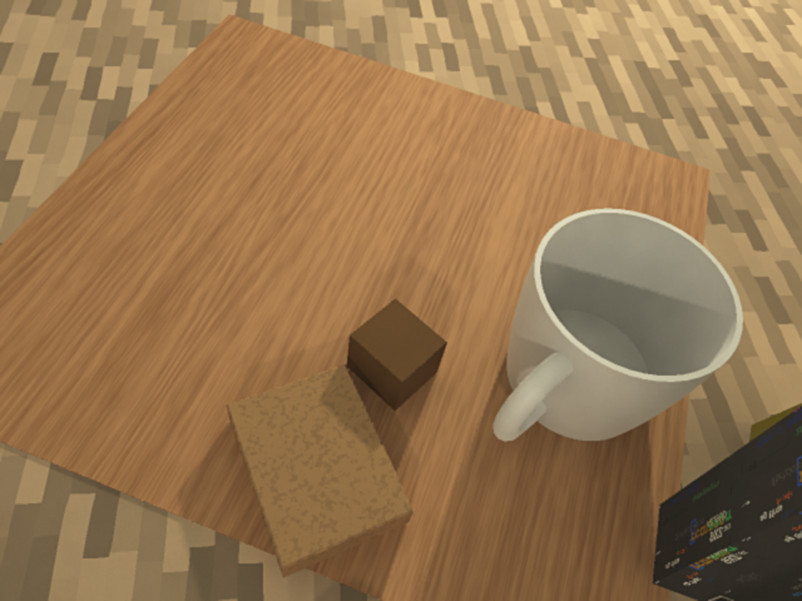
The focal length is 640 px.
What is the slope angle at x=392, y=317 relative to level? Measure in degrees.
0

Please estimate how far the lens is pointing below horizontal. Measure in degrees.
55

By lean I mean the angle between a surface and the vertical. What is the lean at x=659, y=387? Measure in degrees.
0

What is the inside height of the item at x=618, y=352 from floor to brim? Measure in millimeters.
66

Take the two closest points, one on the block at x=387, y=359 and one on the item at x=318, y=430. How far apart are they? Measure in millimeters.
6

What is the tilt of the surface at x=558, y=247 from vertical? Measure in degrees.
2

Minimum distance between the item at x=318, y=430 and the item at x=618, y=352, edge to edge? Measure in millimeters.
42

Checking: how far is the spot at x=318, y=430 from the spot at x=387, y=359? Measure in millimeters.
41

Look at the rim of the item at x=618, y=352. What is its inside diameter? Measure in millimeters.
79

